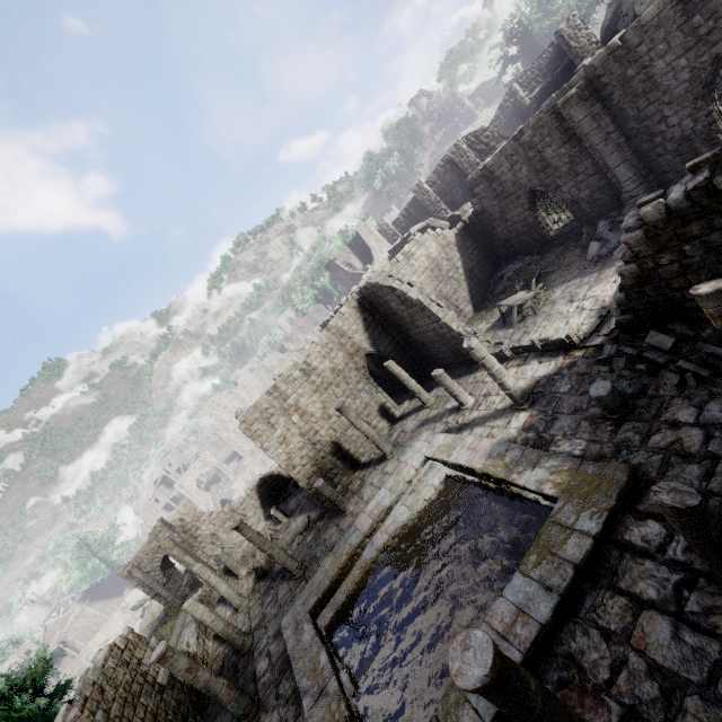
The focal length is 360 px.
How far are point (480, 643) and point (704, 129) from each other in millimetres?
19701

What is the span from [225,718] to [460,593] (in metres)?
10.7

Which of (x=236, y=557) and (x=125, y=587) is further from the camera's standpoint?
(x=125, y=587)

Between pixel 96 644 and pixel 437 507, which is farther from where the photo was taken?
pixel 96 644

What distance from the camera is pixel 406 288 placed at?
18.2 metres

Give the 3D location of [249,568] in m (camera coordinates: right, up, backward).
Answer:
(-6.53, -12.16, -21.20)

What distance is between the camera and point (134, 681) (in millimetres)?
13375

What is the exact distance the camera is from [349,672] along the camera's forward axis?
11000 millimetres

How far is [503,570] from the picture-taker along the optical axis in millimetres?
9414

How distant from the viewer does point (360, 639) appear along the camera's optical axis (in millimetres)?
11586

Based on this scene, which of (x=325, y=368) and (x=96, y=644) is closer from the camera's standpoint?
(x=325, y=368)

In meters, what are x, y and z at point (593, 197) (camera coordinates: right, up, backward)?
(11.91, 8.33, -18.45)

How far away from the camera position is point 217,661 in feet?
55.1

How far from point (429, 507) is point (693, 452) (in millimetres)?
8304

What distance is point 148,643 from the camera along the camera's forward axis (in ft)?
50.6

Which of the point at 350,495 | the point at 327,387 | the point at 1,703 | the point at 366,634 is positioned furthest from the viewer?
the point at 1,703

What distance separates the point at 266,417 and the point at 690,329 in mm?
17421

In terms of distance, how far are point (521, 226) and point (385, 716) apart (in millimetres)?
23745

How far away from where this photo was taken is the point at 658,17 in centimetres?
1264

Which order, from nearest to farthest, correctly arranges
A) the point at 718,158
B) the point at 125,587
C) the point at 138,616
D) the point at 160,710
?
the point at 718,158, the point at 160,710, the point at 138,616, the point at 125,587

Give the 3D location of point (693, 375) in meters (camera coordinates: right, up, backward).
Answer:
(8.14, -0.35, -8.84)

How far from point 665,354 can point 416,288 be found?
34.5ft

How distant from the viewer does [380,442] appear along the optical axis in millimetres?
18297
